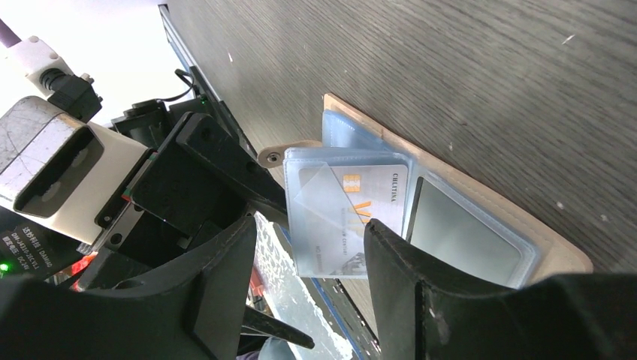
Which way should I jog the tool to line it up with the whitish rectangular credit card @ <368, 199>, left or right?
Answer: right
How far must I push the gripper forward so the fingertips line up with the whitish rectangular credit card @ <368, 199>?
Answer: 16 mm
